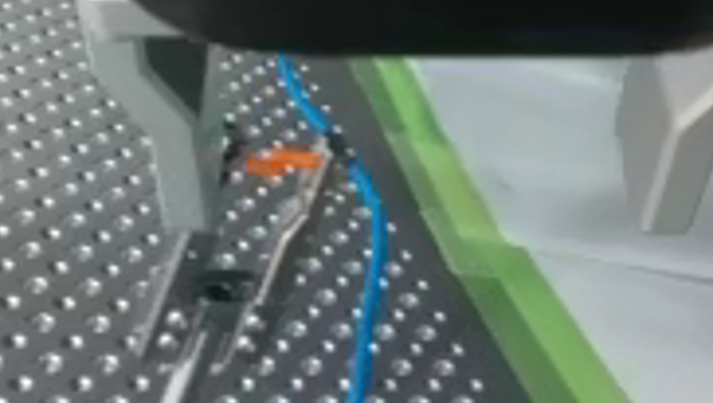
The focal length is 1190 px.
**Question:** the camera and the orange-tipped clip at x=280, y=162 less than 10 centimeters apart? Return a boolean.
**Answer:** false

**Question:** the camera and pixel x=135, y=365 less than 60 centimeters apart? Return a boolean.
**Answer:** true

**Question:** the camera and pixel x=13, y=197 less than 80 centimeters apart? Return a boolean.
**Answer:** true

